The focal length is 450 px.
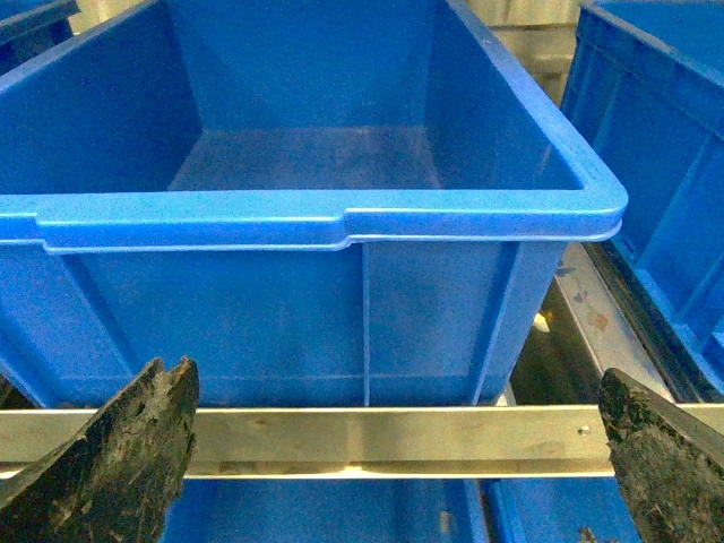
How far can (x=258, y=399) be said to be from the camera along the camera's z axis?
0.285 meters

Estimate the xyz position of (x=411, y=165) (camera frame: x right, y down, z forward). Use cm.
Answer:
(5.8, -13.2, 53.9)

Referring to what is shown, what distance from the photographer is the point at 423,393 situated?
0.276 metres

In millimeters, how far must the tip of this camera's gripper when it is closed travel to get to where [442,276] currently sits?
110

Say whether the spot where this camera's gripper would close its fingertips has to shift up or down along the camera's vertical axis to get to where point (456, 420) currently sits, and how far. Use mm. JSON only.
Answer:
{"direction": "down", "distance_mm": 62}

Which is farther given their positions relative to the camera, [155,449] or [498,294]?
[498,294]

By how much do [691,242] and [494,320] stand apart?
21.4 centimetres

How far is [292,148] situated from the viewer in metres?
0.580

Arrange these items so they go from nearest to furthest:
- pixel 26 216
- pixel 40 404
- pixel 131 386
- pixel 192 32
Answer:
1. pixel 131 386
2. pixel 26 216
3. pixel 40 404
4. pixel 192 32

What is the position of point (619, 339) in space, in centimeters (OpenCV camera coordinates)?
(18.1, 4.5, 31.6)

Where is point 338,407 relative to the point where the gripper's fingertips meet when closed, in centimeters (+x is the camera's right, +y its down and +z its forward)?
(-2.3, 6.2, 18.8)

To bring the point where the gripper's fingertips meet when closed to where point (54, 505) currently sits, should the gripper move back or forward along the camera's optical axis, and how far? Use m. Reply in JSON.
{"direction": "back", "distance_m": 0.037}

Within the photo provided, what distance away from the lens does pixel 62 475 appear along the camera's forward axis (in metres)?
0.067

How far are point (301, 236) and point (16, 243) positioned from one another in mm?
120

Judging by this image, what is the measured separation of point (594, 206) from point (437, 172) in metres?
0.350

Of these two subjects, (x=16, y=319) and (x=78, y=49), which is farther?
(x=78, y=49)

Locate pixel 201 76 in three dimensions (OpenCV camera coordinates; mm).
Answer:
(-207, -258, 576)

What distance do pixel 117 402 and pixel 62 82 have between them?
0.350 m

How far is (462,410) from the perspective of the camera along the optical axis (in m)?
0.259

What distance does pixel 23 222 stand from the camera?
17.7 cm

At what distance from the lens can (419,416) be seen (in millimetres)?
261

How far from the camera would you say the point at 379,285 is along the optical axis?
0.679 feet

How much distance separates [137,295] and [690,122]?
1.276ft

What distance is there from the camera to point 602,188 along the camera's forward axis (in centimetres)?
18.0

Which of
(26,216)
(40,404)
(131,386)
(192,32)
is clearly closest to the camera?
(131,386)

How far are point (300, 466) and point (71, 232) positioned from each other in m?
0.192

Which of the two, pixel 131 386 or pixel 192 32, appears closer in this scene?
pixel 131 386
